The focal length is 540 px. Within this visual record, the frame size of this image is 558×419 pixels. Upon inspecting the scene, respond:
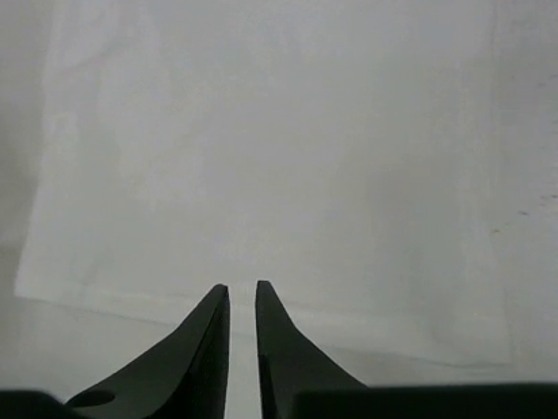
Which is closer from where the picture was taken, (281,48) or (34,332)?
(281,48)

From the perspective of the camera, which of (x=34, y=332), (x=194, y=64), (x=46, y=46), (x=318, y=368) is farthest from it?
(x=46, y=46)

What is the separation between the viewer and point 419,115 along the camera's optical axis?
0.780 feet

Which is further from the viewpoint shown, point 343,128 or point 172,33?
point 172,33

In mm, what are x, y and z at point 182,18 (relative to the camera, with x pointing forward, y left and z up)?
(333, 61, 119)

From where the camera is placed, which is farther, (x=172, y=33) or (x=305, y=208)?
(x=172, y=33)

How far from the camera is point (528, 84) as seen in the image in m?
0.214

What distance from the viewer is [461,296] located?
8.60 inches

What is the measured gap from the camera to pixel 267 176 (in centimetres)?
28.1

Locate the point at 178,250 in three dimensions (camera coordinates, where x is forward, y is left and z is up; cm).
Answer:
(31.2, 6.0, -2.4)

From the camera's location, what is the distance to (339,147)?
25.9 cm

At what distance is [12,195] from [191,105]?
20.4 cm

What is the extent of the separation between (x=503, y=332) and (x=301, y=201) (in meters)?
0.110

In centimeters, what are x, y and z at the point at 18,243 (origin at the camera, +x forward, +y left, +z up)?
(41.5, 20.8, -2.7)

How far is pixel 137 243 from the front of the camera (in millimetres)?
333

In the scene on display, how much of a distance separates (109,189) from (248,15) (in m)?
0.146

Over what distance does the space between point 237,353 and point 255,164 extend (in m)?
0.100

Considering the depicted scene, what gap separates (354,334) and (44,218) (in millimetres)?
267

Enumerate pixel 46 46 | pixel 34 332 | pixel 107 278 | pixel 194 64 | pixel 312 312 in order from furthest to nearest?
pixel 46 46 → pixel 34 332 → pixel 107 278 → pixel 194 64 → pixel 312 312

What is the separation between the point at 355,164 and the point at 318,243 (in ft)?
0.135

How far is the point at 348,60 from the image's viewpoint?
10.30 inches

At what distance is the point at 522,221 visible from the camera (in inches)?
8.23

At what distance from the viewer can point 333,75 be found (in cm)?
26.5
